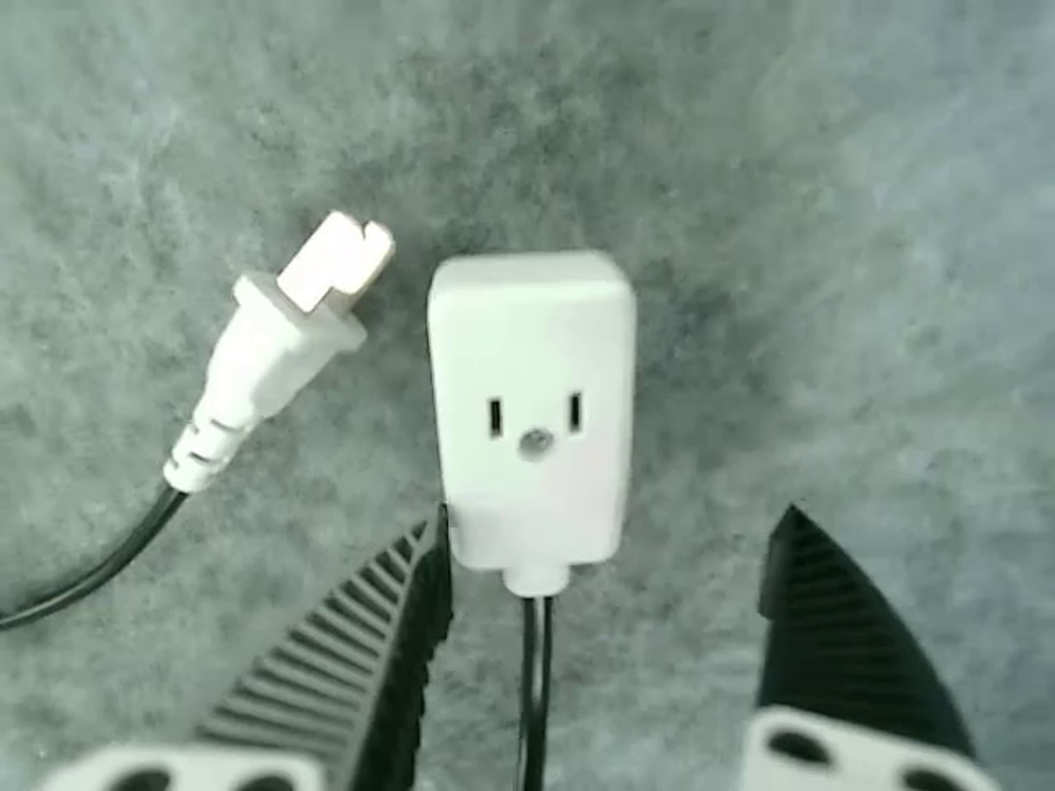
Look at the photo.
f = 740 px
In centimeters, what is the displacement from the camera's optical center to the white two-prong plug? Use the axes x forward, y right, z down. [11.5, -3.7, -0.6]
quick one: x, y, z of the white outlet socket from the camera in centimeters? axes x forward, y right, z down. [10.5, 0.1, 0.1]
